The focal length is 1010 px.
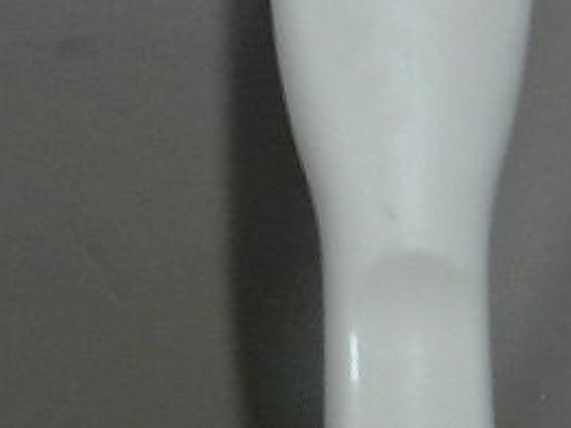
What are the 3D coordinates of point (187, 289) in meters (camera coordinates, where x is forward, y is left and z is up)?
(0.294, 0.028, -0.021)

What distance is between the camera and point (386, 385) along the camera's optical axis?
0.15m

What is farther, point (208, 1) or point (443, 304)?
point (208, 1)

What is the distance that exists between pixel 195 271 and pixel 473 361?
0.15 meters

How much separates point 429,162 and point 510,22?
2.6 cm

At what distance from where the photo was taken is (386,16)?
0.494 ft

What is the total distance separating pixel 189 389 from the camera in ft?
0.98

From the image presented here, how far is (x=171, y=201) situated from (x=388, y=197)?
0.14 m

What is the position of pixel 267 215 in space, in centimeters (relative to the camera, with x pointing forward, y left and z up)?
(29.0, 0.5, 0.0)

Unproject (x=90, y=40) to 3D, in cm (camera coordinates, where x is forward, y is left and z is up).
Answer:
(27.9, 5.4, 4.8)

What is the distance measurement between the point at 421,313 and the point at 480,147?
27 mm

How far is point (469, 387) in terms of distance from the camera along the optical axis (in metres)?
0.15

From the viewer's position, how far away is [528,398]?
0.30 meters

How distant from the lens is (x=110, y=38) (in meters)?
0.28

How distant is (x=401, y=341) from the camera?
153mm

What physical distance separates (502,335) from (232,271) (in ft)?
0.26

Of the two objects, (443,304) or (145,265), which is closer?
(443,304)

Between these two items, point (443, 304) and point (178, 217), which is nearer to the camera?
point (443, 304)

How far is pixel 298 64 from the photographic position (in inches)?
6.17

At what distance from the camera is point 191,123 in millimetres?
284

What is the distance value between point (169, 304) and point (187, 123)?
0.05 metres
